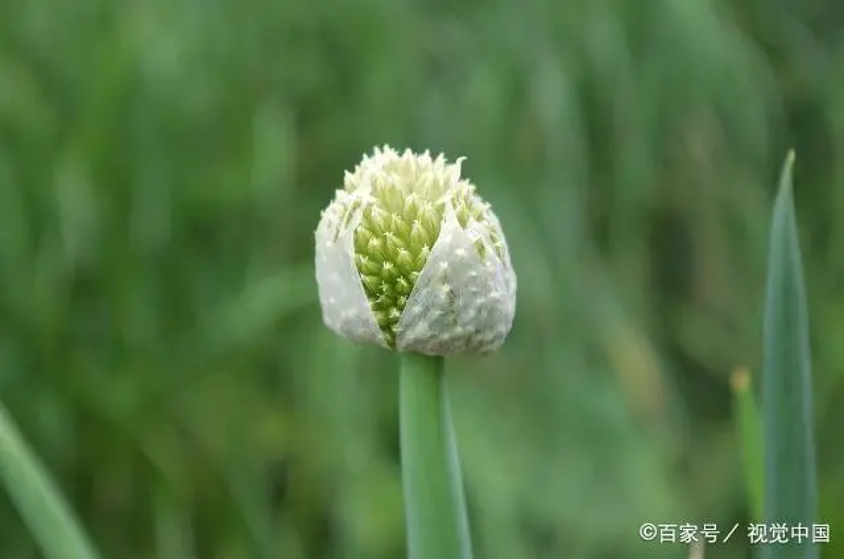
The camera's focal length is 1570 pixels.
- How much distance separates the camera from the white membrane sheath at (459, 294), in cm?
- 30 centimeters or so.
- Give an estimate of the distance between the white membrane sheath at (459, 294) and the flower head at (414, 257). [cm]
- The distance is about 1 centimeter.
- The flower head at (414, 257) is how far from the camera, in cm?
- Around 30 centimeters.
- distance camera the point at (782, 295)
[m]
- Close to 0.30 meters.
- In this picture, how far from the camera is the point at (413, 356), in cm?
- I'd say 31 centimeters.
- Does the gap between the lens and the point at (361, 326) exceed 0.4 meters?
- No
